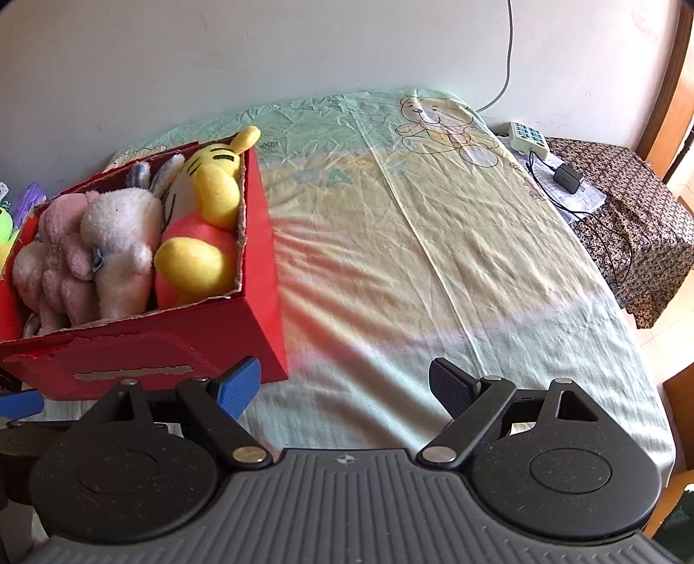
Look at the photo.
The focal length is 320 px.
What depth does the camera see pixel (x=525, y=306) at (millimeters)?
301 millimetres
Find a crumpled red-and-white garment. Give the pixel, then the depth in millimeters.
This image doesn't seem to have a crumpled red-and-white garment in it.
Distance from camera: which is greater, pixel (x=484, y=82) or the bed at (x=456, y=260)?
pixel (x=484, y=82)
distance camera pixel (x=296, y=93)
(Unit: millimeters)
593 millimetres
